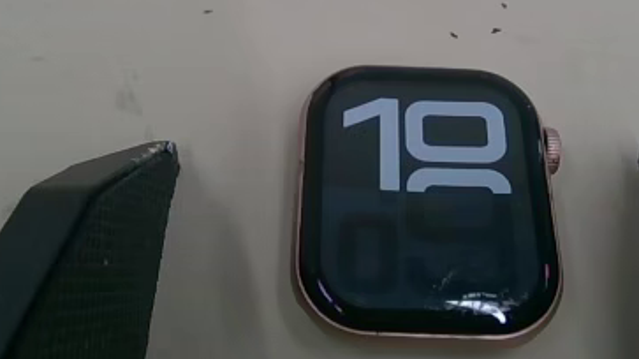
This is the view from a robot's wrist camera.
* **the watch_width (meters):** 0.04
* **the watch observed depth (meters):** 0.10
